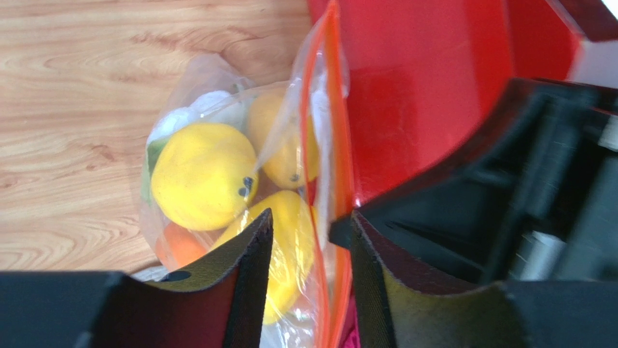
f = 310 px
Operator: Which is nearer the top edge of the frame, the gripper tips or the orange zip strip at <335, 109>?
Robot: the orange zip strip at <335, 109>
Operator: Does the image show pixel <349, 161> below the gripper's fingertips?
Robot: no
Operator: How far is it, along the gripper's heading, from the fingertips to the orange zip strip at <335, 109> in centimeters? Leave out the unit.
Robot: 6.0
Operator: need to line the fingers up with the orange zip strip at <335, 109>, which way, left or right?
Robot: right
